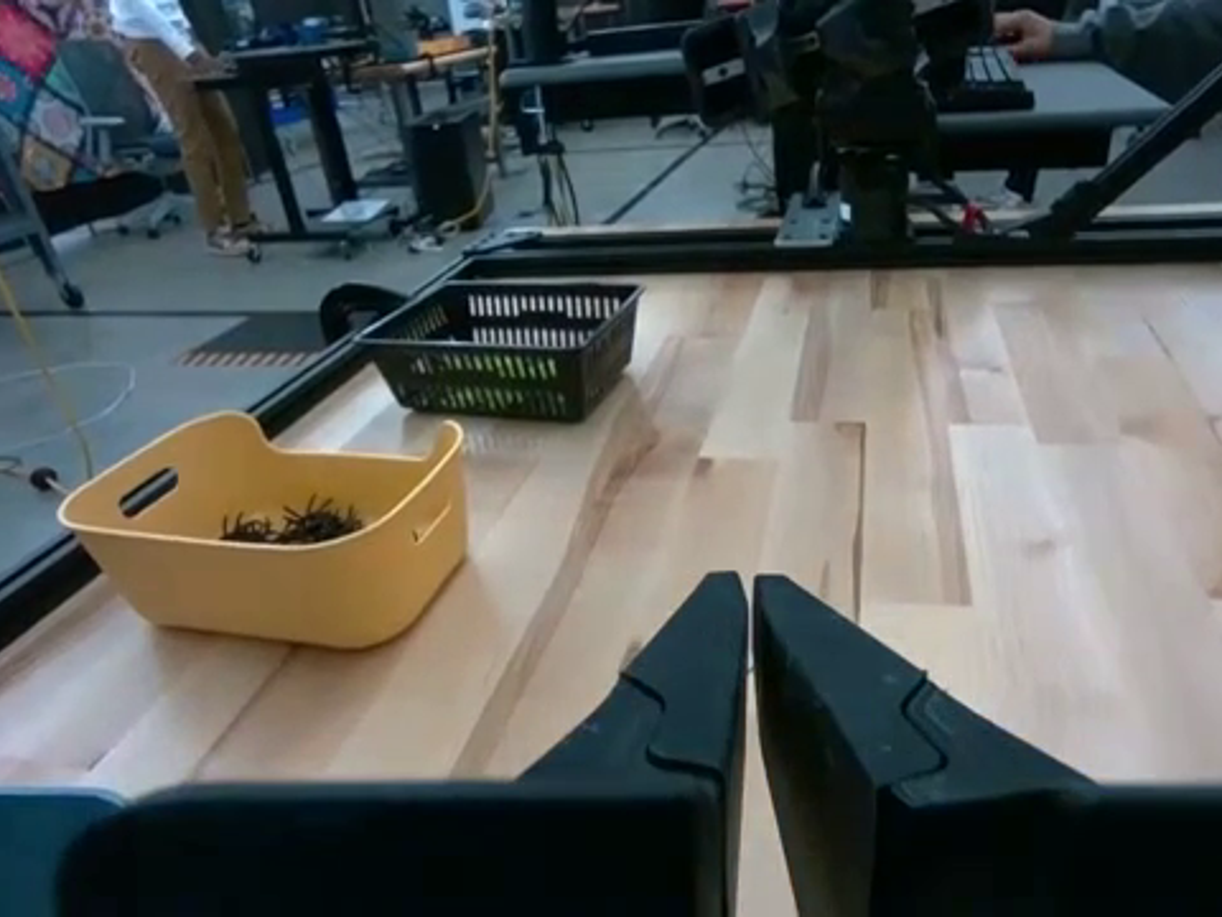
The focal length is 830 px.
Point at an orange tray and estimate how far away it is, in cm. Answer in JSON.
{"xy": [276, 526], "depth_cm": 40.6}
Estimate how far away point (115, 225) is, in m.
5.14
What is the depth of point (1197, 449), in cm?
40.6
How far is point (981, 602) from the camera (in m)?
0.32
